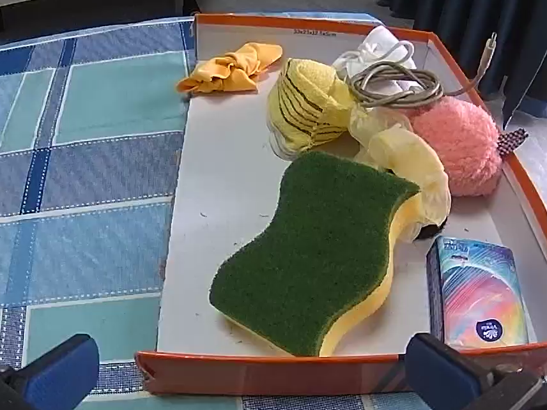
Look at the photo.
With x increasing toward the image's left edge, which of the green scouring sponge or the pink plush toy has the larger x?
The green scouring sponge.

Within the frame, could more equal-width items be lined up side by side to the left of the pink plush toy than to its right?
Yes.

